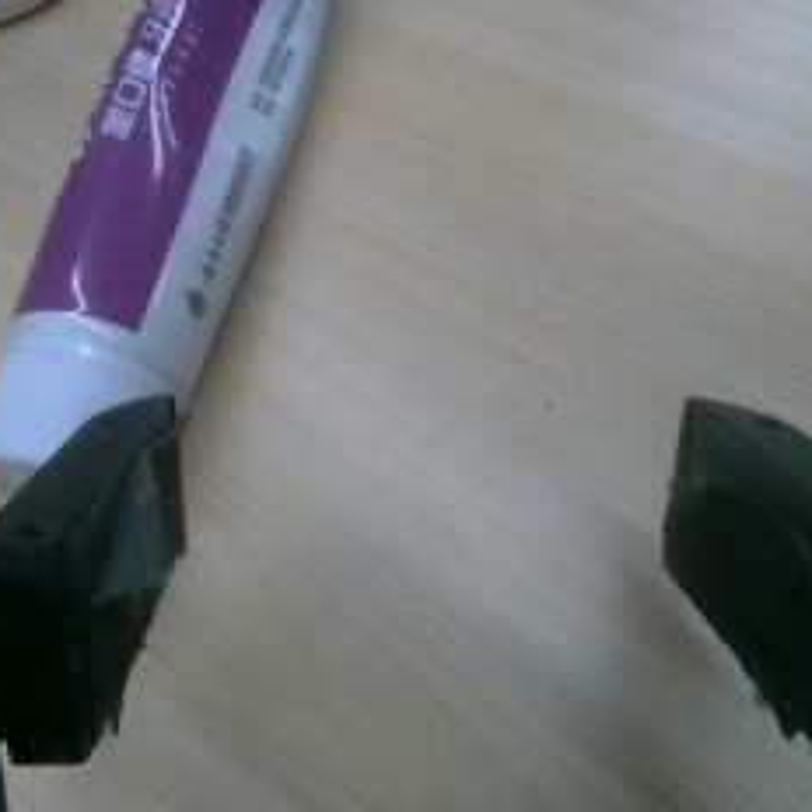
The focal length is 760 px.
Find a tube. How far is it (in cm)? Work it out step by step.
Location: (173, 173)
Edges: (61, 190), (243, 261)
Apparent size = sqrt((243 - 61)^2 + (261 - 190)^2) = 195 px
True size: about 3.2 cm
Depth = focal length * true size / apparent size = 760 * 3.2 / 195 = 12.5 cm
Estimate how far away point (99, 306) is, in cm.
11.5
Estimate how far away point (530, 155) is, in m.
0.15
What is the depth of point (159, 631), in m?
0.12
